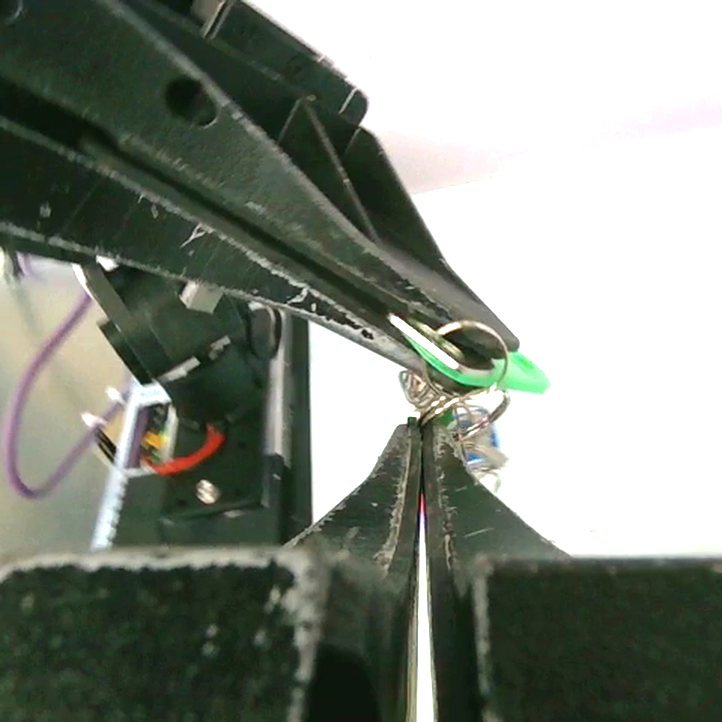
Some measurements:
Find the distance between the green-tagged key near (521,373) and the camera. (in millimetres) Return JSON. {"answer_mm": 148}
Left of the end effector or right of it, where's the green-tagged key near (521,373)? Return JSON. {"answer": "right"}
